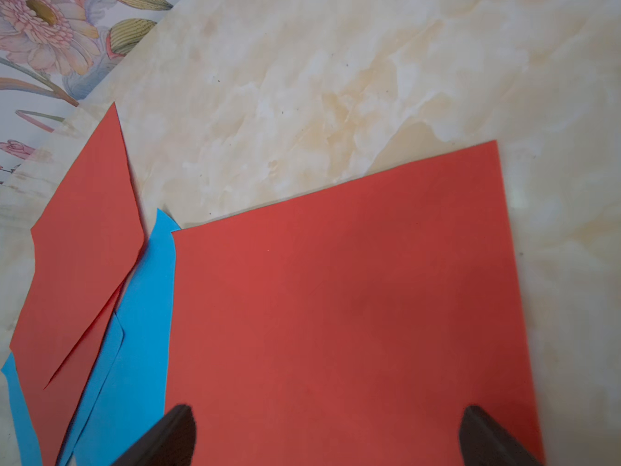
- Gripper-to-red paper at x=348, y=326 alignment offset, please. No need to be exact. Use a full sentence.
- To point right at the red paper at x=348, y=326, I need to shift 7 mm right and 3 mm up.
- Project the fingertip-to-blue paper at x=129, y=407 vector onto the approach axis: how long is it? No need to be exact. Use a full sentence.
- Along where the gripper points, the separation between its tips and the blue paper at x=129, y=407 is 80 mm.
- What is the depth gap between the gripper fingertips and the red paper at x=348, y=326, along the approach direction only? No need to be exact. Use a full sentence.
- To be level with the red paper at x=348, y=326, the gripper must still advance 43 mm.
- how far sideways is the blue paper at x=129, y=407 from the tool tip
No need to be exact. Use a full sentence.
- The side-to-side move that centers the gripper on the blue paper at x=129, y=407 is 135 mm left.
